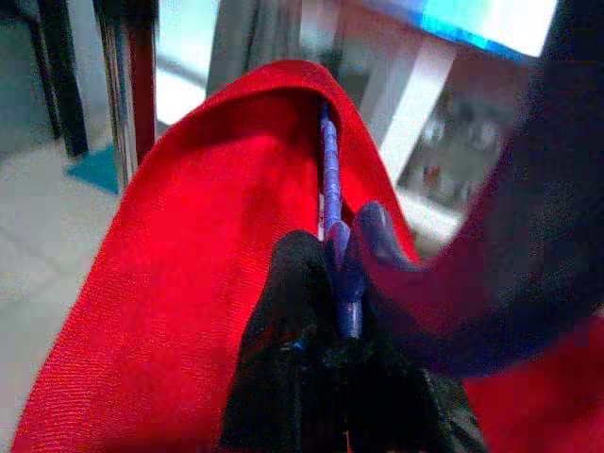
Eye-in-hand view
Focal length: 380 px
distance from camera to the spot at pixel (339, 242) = 8.3 centimetres.
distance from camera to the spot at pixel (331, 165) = 11.4 centimetres.
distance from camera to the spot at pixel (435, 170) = 86.3 centimetres.
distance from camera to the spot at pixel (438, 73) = 67.8 centimetres.
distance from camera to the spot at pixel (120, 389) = 8.9 centimetres.
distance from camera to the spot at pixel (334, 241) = 8.5 centimetres.
